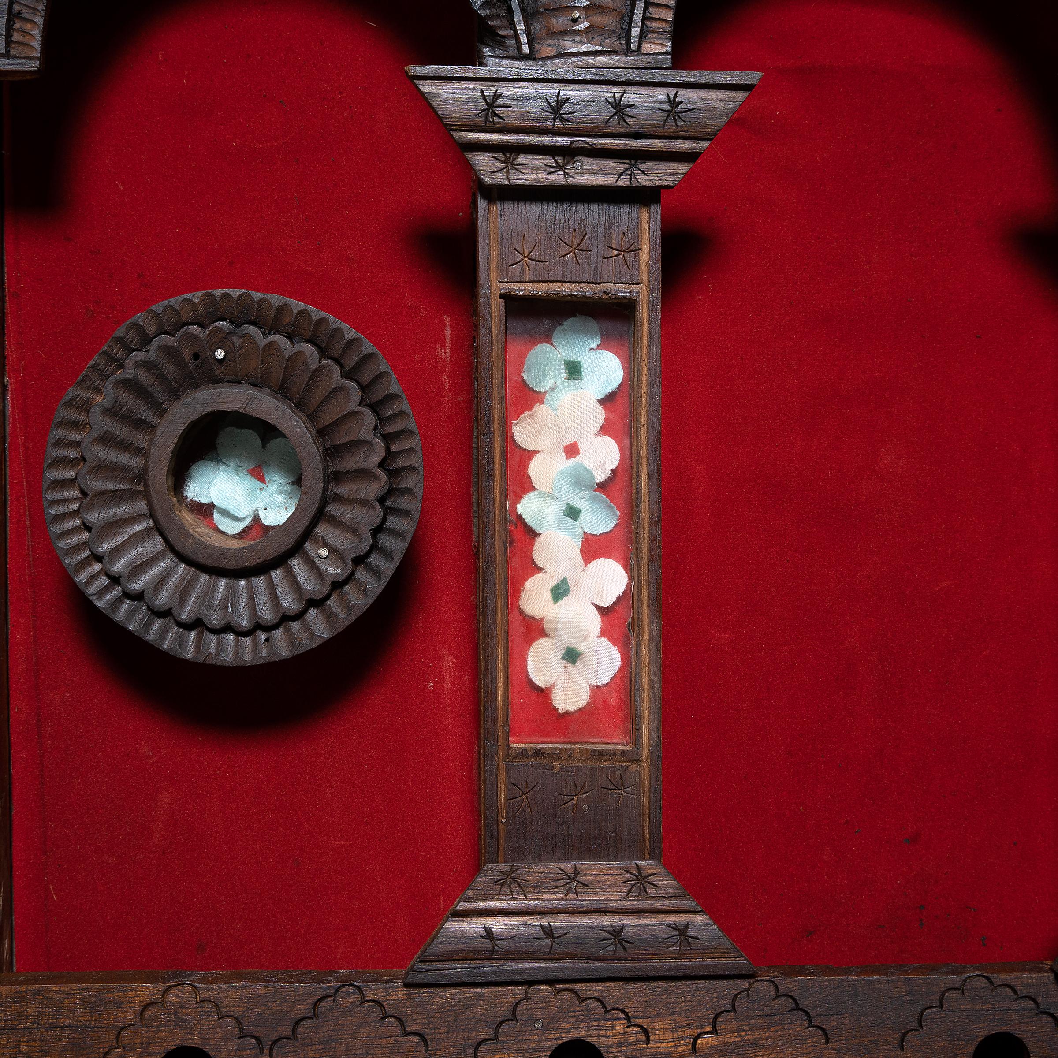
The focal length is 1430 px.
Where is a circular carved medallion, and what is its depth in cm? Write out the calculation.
Position in the image: (232, 477)
Edges: (54, 538), (410, 414)
Apparent size = √((410 − 54)² + (538 − 414)²) = 377 px
Physical size ≈ 10.8 cm
Distance from the camera = focal length × physical size ÷ apparent size = 1430 × 10.8 ÷ 377 = 41.0 cm
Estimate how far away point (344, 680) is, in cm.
43.8
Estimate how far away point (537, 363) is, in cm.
40.0
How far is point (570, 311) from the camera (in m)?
0.401
